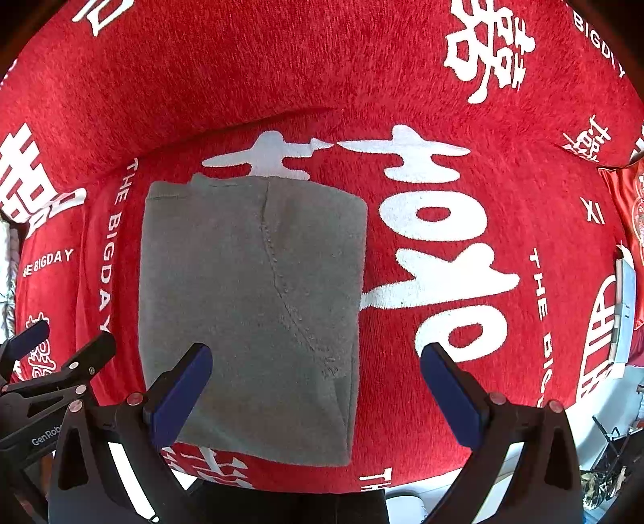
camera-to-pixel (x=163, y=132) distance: 232 millimeters
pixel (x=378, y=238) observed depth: 243 millimeters
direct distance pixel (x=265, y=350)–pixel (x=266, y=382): 26 millimeters
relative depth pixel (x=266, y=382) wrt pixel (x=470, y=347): -34 millimeters
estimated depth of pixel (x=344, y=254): 200 millimeters
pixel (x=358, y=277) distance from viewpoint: 196 millimeters
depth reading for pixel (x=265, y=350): 186 millimeters
